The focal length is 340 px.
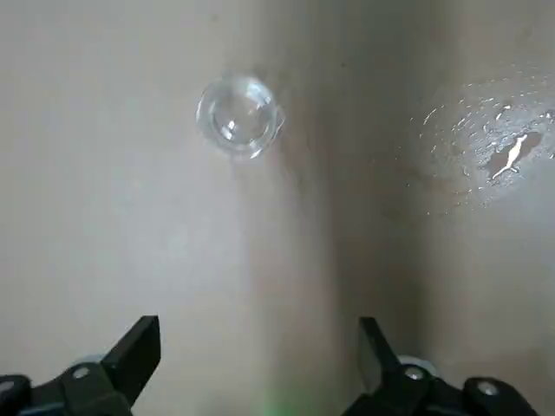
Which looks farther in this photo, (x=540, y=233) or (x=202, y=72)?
(x=540, y=233)

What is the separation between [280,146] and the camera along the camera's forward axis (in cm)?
50.7

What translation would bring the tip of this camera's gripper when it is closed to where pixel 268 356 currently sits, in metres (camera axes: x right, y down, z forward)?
(-0.011, 0.208, 0.447)

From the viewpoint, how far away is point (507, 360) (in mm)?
663

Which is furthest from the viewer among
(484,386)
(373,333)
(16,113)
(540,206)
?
(540,206)

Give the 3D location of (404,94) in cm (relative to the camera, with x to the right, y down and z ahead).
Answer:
(19.0, -18.0, 50.6)

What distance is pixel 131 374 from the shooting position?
11.5cm

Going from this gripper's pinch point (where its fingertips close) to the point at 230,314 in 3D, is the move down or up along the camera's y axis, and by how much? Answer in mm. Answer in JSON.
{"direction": "down", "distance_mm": 122}

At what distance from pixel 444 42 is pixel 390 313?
1.478 ft

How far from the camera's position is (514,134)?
0.541m

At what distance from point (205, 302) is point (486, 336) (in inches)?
21.10

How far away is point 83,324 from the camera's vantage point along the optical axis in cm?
54.9

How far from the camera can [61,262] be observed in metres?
0.518

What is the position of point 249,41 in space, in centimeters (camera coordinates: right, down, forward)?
(-4.1, -23.8, 46.4)

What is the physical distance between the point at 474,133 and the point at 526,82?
108mm

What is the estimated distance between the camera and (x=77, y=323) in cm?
54.7

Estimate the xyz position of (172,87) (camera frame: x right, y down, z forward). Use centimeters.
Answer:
(-15.0, -17.6, 46.9)

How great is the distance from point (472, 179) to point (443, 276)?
17.5 centimetres

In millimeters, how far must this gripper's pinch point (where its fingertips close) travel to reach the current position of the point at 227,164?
377

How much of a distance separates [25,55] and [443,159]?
24.37 inches

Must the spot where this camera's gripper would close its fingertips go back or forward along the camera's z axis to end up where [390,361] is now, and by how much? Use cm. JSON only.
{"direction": "back", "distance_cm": 5.0}

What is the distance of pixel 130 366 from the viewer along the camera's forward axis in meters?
0.113

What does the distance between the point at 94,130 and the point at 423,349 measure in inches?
26.54

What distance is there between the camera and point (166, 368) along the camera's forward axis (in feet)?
1.927

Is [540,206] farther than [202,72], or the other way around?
[540,206]

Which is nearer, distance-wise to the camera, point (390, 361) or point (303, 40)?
point (390, 361)

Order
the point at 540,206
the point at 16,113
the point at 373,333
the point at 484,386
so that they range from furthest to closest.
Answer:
the point at 540,206, the point at 16,113, the point at 373,333, the point at 484,386
